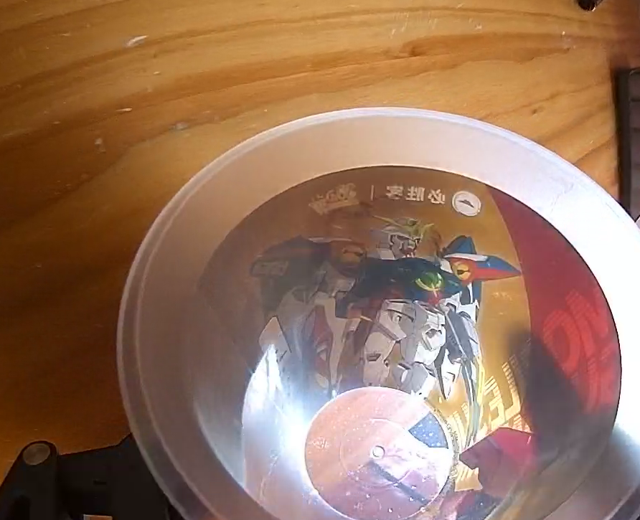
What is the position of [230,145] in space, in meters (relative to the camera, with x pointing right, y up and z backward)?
(-0.027, 0.033, -0.127)

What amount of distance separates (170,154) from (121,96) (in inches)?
0.86

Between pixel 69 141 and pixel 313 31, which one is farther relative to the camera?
pixel 313 31

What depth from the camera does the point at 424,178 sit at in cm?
8.5

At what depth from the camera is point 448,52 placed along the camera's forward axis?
0.170 metres

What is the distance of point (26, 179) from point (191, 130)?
5.0cm

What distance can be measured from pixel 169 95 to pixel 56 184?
0.131 ft

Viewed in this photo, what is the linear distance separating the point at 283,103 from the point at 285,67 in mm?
12

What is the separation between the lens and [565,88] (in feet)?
0.782

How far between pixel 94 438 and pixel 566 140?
297 mm

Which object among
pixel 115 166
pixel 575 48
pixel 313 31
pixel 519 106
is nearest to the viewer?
pixel 115 166

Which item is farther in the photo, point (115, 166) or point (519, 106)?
point (519, 106)

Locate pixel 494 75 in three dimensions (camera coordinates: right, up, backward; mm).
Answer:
(84, 91, -191)

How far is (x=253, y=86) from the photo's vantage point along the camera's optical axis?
0.126 metres

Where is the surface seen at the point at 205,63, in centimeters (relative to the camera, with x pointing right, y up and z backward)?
(-3.5, 5.5, -11.6)

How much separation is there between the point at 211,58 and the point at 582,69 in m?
0.265

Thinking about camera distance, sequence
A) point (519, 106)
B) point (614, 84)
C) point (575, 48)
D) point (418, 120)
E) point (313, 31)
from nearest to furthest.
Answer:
1. point (418, 120)
2. point (313, 31)
3. point (519, 106)
4. point (575, 48)
5. point (614, 84)

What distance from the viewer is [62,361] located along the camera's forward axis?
0.355 feet

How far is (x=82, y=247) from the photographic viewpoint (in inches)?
4.23

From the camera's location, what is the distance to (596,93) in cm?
27.0

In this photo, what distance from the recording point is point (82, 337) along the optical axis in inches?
4.38

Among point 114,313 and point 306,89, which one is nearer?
point 114,313

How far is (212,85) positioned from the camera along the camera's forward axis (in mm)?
119
